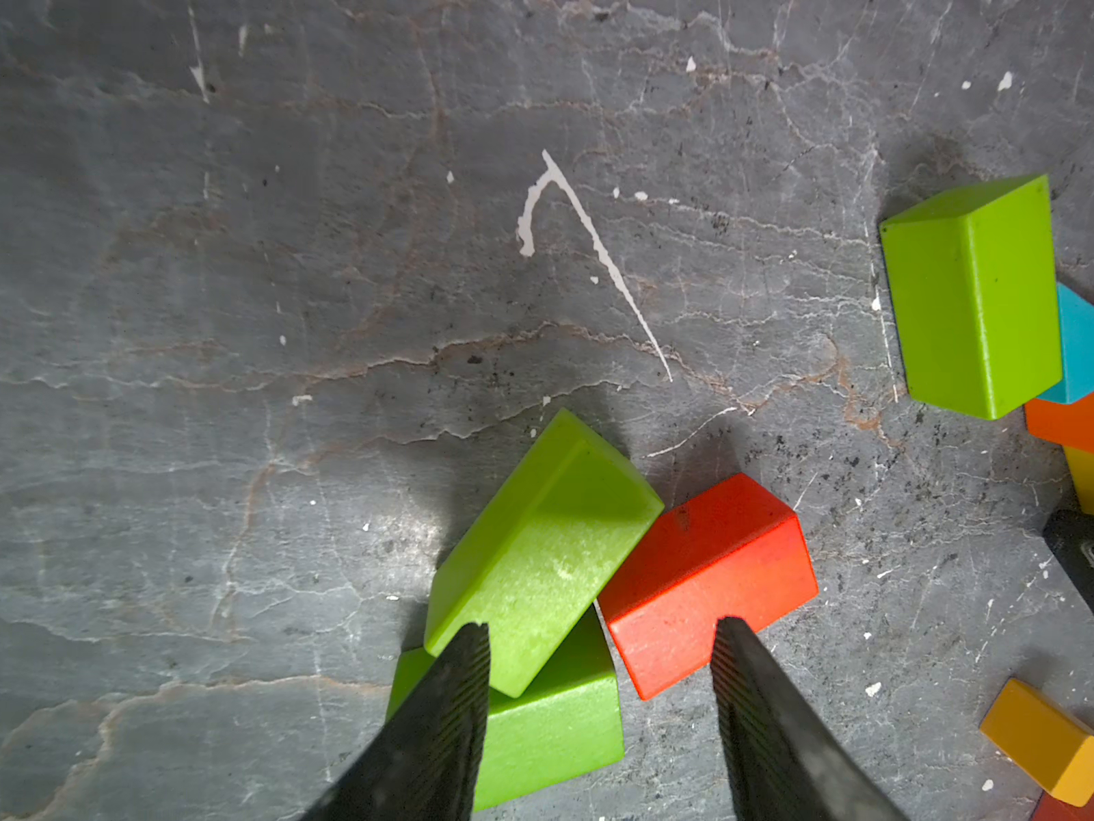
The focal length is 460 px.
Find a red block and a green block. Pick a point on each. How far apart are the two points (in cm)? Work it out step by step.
Red block: pixel (719, 559), depth ≈ 12.5 cm
Green block: pixel (969, 246), depth ≈ 12.3 cm
Difference in the image plane ≈ 10.3 cm
Depth difference = 12.5 − 12.3 = 0.2 cm
Total distance = √(difference in the image plane² + depth difference²) = √(10.3² + 0.2²) = 10.3 cm
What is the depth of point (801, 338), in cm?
15.0
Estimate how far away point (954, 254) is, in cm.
12.7
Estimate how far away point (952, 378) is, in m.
0.144
